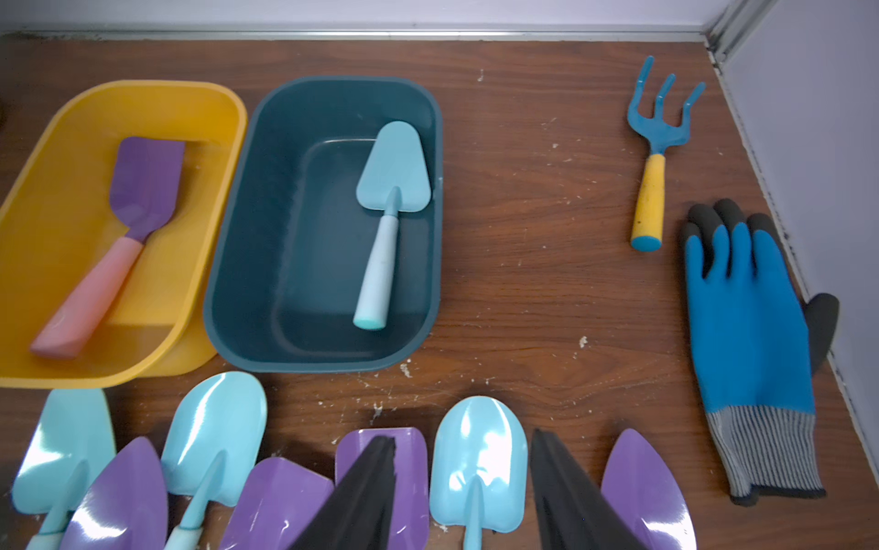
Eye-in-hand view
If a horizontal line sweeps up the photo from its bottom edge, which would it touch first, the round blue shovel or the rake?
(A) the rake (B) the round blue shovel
B
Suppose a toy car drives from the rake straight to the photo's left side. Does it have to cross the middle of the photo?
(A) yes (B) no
A
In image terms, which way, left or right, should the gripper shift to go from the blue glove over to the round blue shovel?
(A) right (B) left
B
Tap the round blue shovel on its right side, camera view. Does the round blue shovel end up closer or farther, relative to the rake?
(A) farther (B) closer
A
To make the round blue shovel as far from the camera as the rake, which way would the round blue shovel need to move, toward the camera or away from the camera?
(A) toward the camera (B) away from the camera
B
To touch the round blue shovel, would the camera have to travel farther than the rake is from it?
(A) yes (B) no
B
